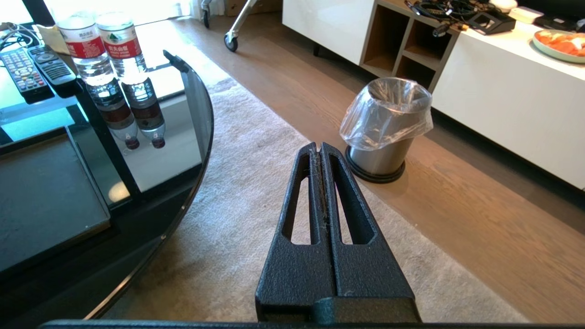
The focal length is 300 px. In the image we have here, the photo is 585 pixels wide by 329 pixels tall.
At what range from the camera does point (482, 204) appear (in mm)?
1030

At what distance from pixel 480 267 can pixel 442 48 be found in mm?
849

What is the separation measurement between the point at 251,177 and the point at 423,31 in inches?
35.45

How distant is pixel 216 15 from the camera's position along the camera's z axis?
6.659 ft

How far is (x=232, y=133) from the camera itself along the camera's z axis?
3.935 feet

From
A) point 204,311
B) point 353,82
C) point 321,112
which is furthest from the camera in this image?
point 353,82

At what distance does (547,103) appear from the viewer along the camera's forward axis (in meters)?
0.905

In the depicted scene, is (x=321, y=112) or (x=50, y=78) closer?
(x=50, y=78)

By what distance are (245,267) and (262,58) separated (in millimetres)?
1200

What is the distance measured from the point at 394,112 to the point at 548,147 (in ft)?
1.846

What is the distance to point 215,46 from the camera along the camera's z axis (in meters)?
1.704

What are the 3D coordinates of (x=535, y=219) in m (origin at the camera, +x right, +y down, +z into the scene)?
(0.824, 0.159, 1.000)

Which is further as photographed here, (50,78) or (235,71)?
(235,71)

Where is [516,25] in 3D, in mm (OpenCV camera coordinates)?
(801, -525, 1050)

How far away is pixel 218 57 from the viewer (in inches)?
63.59

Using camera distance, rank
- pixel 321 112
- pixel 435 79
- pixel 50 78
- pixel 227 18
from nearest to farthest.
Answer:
pixel 50 78 → pixel 435 79 → pixel 321 112 → pixel 227 18

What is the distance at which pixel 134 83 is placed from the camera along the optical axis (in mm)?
610

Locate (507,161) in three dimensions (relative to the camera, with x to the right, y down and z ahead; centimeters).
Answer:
(86.1, -4.2, 117.9)

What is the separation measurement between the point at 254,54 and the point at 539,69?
1284mm

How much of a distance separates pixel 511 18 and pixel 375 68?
1.706ft

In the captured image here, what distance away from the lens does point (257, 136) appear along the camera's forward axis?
1.191 metres

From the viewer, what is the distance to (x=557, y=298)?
32.59 inches
